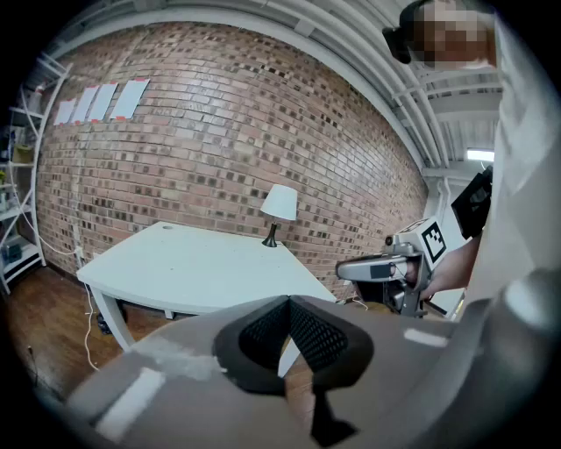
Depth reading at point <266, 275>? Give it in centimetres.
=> roughly 46.6 centimeters
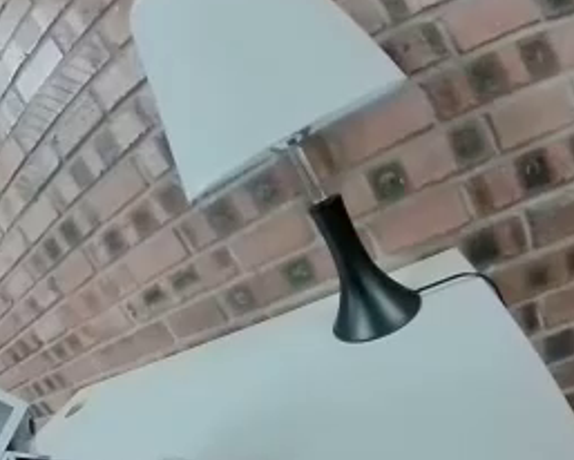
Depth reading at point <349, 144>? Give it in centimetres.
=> roughly 42.5 centimeters
